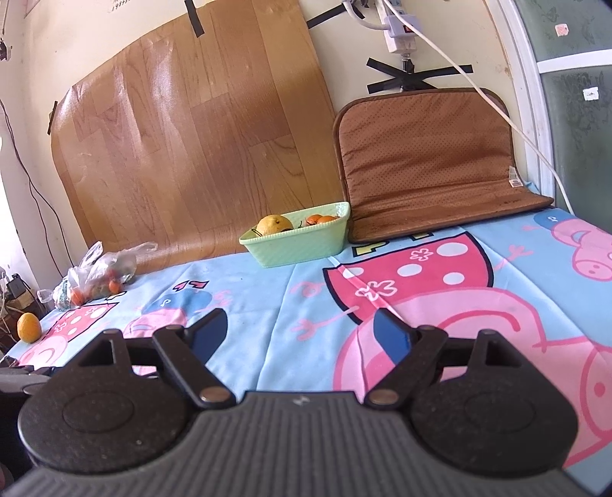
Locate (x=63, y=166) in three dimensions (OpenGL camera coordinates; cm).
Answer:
(-66.6, 22.6, -58.2)

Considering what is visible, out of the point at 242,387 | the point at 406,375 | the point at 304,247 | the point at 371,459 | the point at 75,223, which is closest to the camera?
the point at 371,459

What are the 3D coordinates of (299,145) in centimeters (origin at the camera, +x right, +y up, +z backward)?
(0.3, 19.1, -52.0)

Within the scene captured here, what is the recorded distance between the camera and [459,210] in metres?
0.413

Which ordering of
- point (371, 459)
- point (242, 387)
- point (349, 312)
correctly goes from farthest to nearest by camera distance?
point (349, 312)
point (242, 387)
point (371, 459)

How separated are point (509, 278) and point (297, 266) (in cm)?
28.0

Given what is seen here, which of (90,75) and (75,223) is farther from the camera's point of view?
(75,223)

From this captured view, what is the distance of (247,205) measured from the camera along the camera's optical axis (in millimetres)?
583

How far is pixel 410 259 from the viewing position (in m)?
0.329

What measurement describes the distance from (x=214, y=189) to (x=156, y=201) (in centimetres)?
15.8

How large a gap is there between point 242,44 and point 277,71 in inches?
3.88

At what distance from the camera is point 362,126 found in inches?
18.87

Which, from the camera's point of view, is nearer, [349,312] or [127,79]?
[349,312]

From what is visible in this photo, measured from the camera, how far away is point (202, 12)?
418mm

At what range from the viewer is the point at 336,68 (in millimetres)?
459

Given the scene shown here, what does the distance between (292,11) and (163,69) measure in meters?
0.292

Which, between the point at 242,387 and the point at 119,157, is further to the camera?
the point at 119,157

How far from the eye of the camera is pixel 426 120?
17.83 inches

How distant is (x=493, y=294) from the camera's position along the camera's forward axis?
211 mm

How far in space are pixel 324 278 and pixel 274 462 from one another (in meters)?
0.311

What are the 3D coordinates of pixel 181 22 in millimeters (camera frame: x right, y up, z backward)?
(-249, 476, -430)

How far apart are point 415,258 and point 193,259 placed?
464mm

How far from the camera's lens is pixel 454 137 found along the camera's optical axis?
454mm
